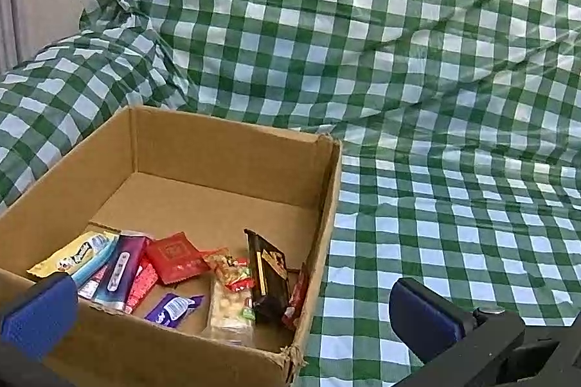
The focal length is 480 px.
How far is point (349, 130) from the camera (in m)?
0.789
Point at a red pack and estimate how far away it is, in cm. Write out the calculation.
Location: (171, 255)
Opposite edges: (155, 269), (194, 247)
Apparent size = sqrt((194 - 155)^2 + (269 - 247)^2) = 45 px
Actual size: about 4.8 cm
Depth = focal length * actual size / apparent size = 480 * 4.8 / 45 = 51.2 cm
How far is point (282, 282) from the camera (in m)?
0.454
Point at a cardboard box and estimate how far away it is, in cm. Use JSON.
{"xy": [157, 174], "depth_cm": 64.9}
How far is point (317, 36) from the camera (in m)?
0.791
